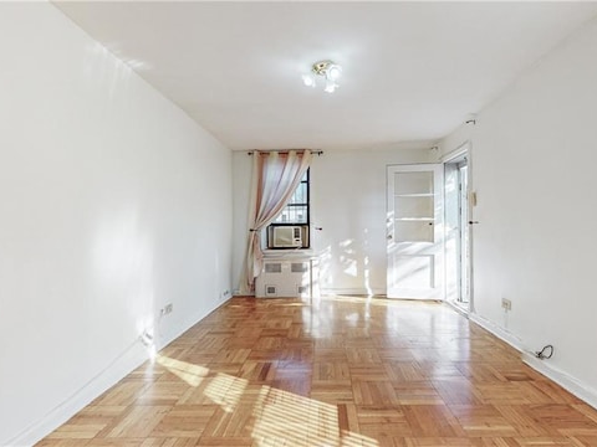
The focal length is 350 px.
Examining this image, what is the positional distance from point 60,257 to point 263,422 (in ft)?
4.60

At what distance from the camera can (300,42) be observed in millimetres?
2225

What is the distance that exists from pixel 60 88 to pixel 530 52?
2909 mm

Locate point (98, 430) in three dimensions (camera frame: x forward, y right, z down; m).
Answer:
(1.86, -1.01, 1.06)

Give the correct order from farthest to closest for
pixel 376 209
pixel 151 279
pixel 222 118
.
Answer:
pixel 376 209 → pixel 222 118 → pixel 151 279

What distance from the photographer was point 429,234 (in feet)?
16.0

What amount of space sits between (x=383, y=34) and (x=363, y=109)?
1.42m

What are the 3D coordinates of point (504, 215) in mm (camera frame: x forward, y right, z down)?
(3019, 1857, -73)

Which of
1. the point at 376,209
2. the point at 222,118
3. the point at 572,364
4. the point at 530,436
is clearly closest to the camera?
the point at 530,436

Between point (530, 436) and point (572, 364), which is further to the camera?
point (572, 364)

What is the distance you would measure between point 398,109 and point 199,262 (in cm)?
278

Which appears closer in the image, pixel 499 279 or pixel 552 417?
pixel 552 417

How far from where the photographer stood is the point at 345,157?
17.9 feet

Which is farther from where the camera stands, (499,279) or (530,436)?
(499,279)

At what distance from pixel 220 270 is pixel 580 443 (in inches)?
163

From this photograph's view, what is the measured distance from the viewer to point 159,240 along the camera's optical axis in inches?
125

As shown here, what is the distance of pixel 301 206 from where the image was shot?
18.2 ft

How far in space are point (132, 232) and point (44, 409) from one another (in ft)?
3.98

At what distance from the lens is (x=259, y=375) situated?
2.45 meters

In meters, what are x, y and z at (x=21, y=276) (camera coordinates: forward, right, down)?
(1.74, -1.30, 0.25)

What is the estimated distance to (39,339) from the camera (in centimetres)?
183

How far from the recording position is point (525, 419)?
5.84 feet

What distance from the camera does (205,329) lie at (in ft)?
11.9
